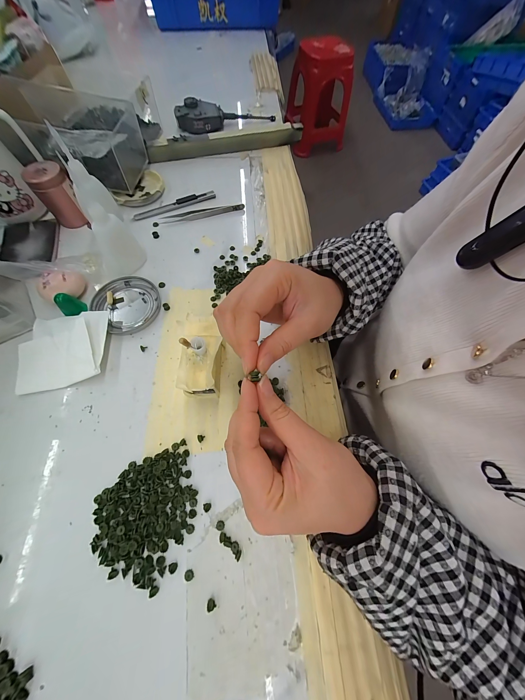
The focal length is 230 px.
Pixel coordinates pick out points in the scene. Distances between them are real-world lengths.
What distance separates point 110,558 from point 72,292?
277 millimetres

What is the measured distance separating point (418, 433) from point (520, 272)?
0.423 feet

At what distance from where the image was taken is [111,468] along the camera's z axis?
0.219 meters

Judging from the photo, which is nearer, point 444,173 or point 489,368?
point 489,368

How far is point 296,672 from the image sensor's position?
0.556 ft

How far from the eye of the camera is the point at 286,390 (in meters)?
0.252

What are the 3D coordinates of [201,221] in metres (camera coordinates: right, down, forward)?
(-0.092, -0.194, 0.353)

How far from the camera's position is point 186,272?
0.316 m

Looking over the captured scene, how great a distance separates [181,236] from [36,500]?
0.337 metres

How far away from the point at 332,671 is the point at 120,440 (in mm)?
243

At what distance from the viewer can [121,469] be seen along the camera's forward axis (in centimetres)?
21.7

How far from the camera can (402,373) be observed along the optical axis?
0.702ft

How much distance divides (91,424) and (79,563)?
4.36 inches

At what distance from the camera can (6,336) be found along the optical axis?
260mm

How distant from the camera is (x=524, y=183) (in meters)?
0.160

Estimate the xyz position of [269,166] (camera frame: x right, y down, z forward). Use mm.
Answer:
(12, -316, 403)

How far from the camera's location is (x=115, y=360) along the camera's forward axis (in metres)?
0.260

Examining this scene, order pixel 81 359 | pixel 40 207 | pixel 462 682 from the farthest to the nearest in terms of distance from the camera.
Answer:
pixel 40 207
pixel 81 359
pixel 462 682

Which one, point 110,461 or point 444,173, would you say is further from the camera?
point 444,173

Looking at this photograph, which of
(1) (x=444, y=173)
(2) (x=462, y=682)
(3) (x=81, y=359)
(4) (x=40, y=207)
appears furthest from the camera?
(1) (x=444, y=173)

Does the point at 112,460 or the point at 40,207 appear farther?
the point at 40,207

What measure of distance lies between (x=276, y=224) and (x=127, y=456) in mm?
344

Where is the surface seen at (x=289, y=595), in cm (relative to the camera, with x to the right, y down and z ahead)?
(2.2, 19.6, 18.7)
